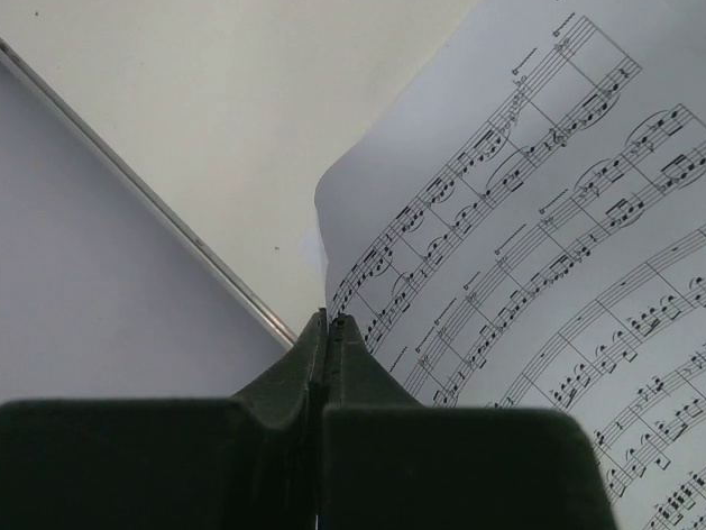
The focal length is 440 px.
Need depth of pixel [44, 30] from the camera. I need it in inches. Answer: 11.7
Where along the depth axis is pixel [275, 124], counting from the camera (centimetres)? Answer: 24.0
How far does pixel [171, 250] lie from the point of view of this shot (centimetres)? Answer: 36.4
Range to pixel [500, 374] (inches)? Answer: 7.6
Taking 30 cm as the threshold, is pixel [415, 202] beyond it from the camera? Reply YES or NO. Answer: NO
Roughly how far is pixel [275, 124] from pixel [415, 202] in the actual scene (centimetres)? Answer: 9.4
